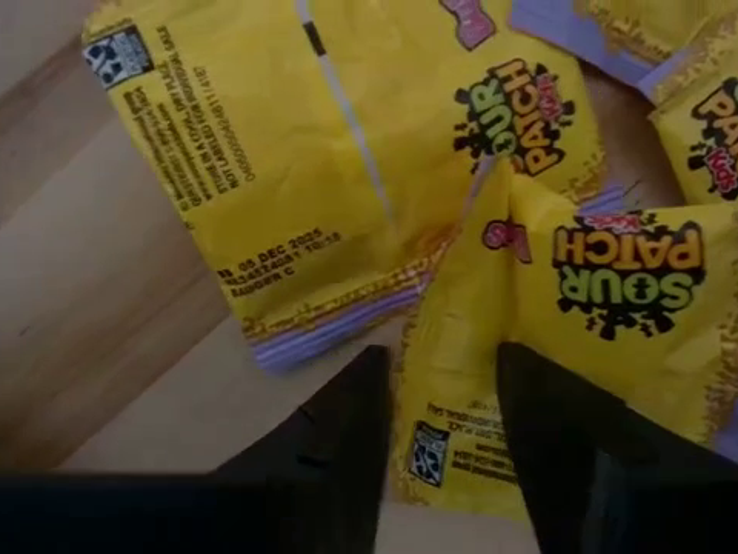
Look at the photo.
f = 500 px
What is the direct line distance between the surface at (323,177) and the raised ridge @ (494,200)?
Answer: approx 3.0 cm
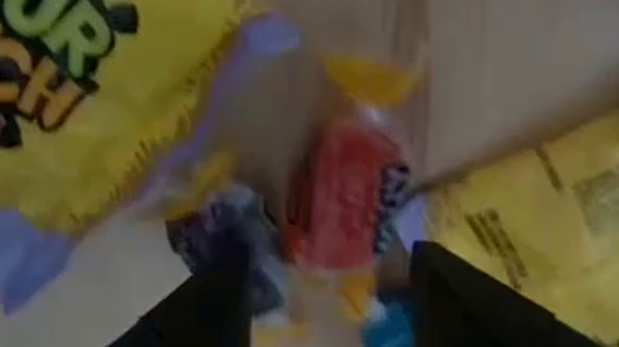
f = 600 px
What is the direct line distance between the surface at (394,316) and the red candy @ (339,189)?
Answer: approx 4.0 cm
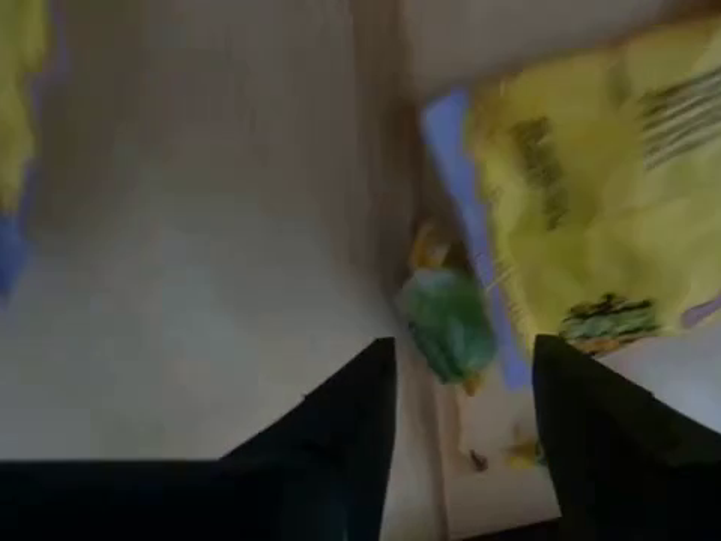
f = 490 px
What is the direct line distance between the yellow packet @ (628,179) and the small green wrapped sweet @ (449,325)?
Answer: approx 4.7 cm
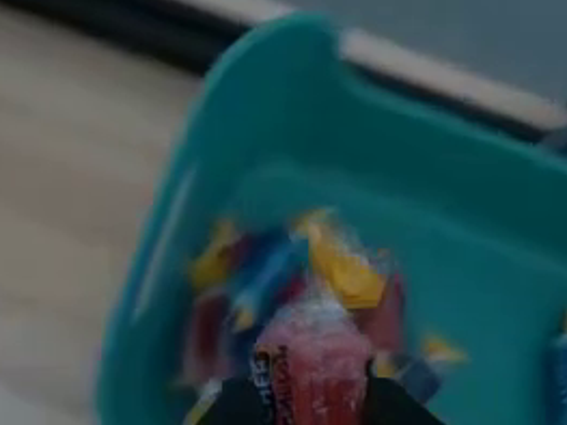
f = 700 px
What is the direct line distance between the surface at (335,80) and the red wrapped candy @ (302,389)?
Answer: approx 13.8 cm
